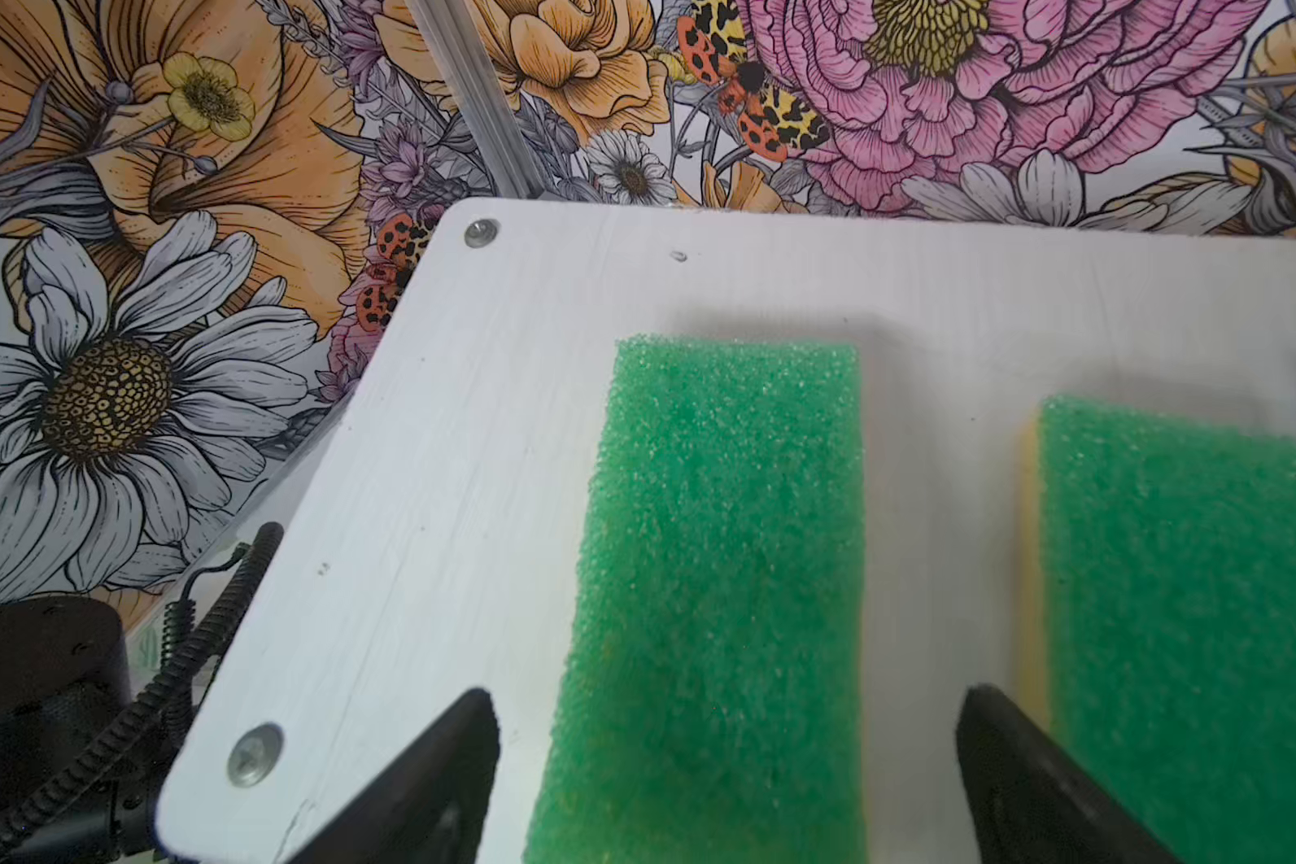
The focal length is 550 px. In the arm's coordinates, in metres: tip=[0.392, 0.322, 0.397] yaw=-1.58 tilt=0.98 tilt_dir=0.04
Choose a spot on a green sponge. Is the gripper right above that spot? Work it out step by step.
Green sponge: pixel (708, 733)
Where the gripper would land: (730, 721)
Gap right in the picture ~ -0.004 m
Gap up in the picture ~ -0.002 m
Picture right, in the arm's axes = (cos(yaw), sin(yaw)) = (cos(-1.58), sin(-1.58)) = (-0.009, -1.000)
Picture up, in the arm's axes = (-sin(yaw), cos(yaw)) = (1.000, -0.009)
Move = gap right * picture right + gap up * picture up = -0.004 * (-0.009, -1.000) + (-0.002) * (1.000, -0.009) = (-0.002, 0.004) m
Target = tip + move = (0.392, 0.322) + (-0.002, 0.004) = (0.390, 0.326) m
Distance to move = sqrt((-0.002)**2 + 0.004**2) = 0.004 m
Lined up (within 0.02 m)? 0.004 < 0.02, so yes
